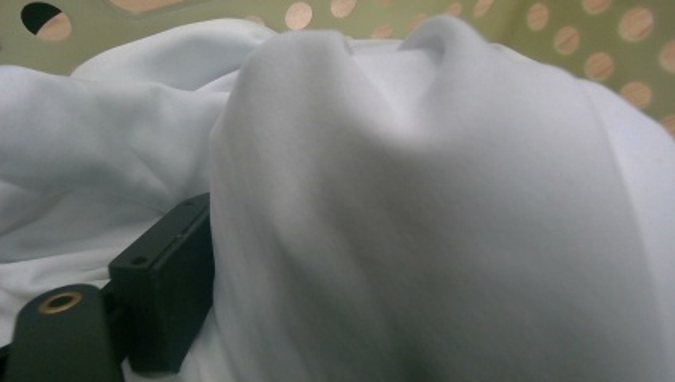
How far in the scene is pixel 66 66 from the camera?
0.086 meters

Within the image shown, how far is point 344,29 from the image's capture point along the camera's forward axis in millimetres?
114

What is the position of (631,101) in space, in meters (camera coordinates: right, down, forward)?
(0.094, -0.029, 0.110)

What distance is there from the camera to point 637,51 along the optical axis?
4.11 inches

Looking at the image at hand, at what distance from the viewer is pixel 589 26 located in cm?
11.4

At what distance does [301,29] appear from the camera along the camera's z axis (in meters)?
0.107

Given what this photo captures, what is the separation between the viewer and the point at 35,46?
3.17 inches

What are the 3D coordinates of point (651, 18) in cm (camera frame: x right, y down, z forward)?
(9.0, -5.0, 9.9)

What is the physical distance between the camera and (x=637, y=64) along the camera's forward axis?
0.346 feet

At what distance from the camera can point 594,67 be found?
11.7cm

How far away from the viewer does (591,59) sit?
117 millimetres
